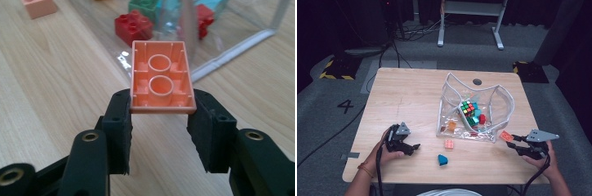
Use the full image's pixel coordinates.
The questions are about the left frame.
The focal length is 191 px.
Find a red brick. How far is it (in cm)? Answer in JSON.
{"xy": [134, 27], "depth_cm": 19.9}
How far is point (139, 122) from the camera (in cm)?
16.2
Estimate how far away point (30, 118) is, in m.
0.158
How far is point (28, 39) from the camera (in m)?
0.209
